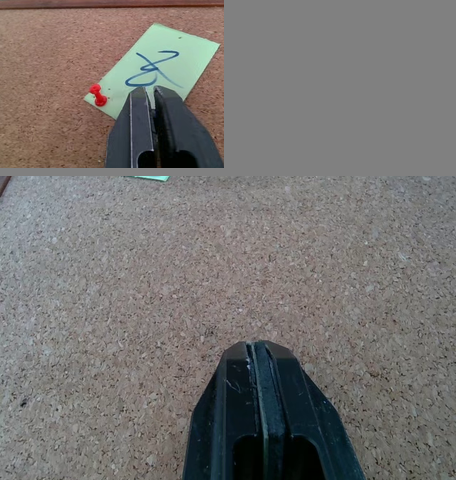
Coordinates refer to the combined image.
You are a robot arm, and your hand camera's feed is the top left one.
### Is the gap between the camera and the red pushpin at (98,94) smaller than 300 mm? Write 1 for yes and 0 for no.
1

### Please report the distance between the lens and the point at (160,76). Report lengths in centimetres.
about 12.2 cm

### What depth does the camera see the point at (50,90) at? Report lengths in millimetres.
about 136 mm

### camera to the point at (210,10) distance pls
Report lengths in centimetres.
about 15.4 cm

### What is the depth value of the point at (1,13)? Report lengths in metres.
about 0.229 m

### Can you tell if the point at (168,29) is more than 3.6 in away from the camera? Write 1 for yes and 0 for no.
1

